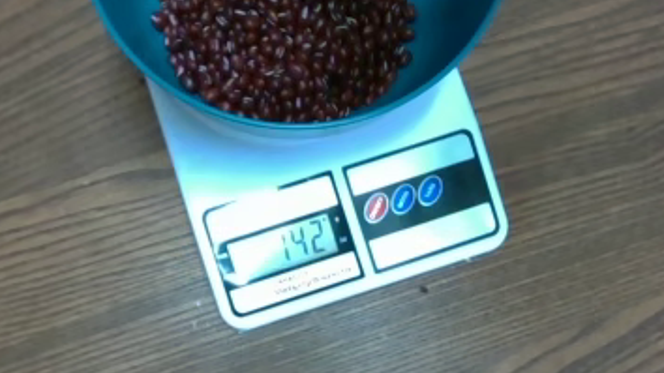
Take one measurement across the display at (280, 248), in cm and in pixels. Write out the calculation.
Physical size: about 5.1 cm
Edge pixels: (234, 264), (332, 232)
Apparent size = sqrt((332 - 234)^2 + (264 - 232)^2) = 103 px
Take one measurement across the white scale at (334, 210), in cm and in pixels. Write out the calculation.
Physical size: about 15.1 cm
Edge pixels: (188, 210), (476, 119)
Apparent size = sqrt((476 - 188)^2 + (210 - 119)^2) = 302 px
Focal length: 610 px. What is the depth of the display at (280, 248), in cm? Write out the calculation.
Distance from the camera = focal length * physical size / apparent size = 610 * 5.1 / 103 = 30.2 cm
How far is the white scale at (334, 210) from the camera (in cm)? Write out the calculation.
Distance from the camera = focal length * physical size / apparent size = 610 * 15.1 / 302 = 30.5 cm
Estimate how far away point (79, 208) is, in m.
0.321
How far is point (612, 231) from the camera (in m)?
0.325
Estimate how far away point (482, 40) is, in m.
0.334
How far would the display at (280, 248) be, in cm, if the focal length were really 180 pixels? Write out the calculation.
Distance from the camera = focal length * physical size / apparent size = 180 * 5.1 / 103 = 8.9 cm
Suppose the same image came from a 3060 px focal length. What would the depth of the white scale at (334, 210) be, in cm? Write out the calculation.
Distance from the camera = focal length * physical size / apparent size = 3060 * 15.1 / 302 = 153.0 cm
